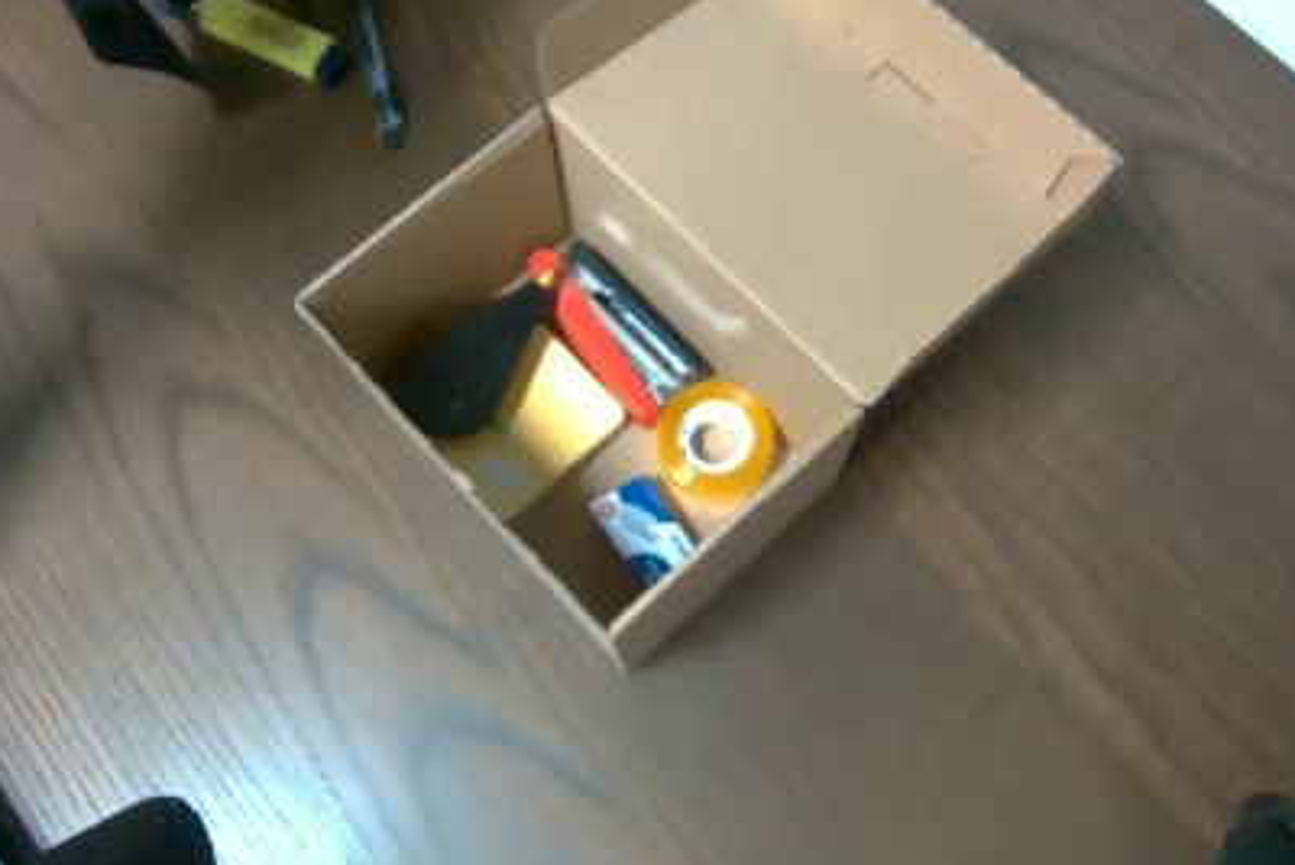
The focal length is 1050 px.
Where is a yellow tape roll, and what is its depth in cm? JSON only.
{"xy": [720, 435], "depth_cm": 50.1}
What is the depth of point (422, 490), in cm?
50.4
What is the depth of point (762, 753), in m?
0.470
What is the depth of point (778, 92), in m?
0.454
